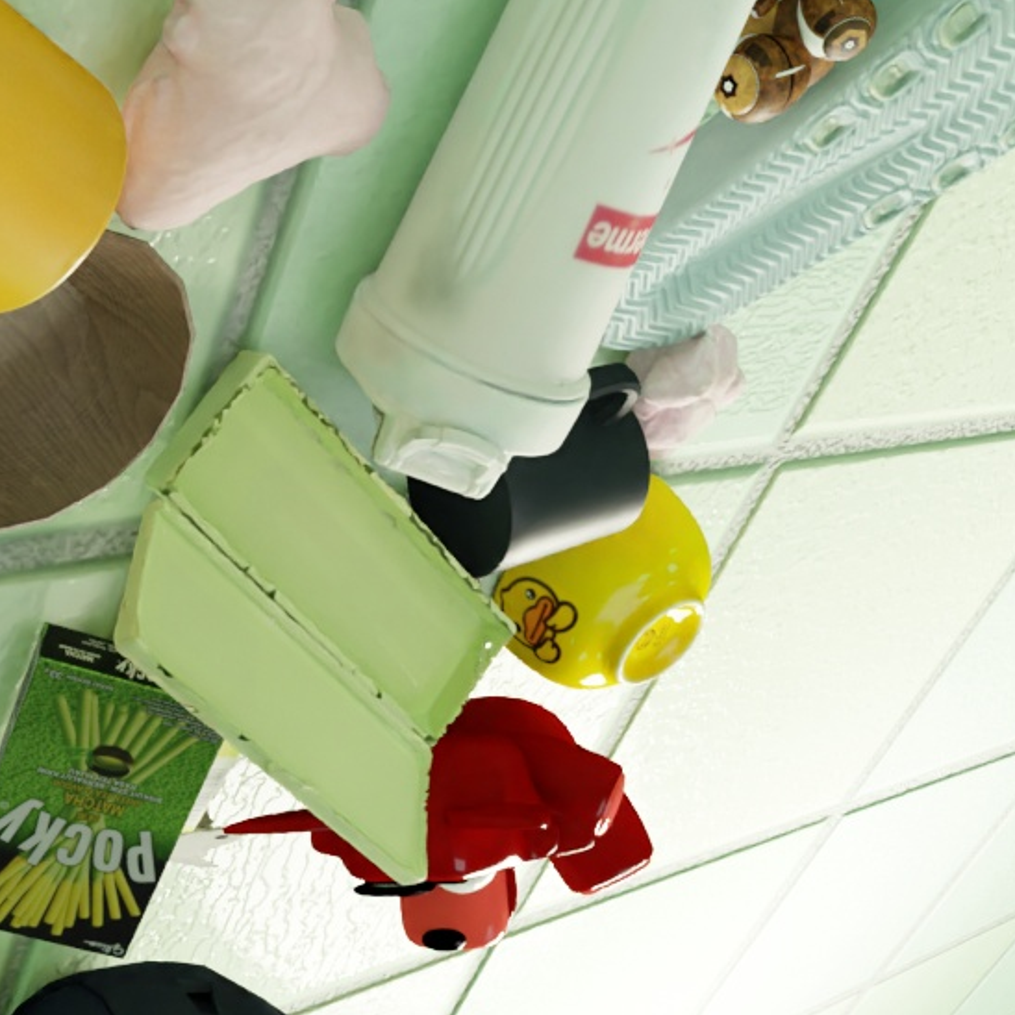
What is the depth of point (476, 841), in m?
0.769
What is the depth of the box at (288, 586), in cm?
65.8
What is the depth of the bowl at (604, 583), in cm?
85.8
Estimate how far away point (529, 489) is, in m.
0.678
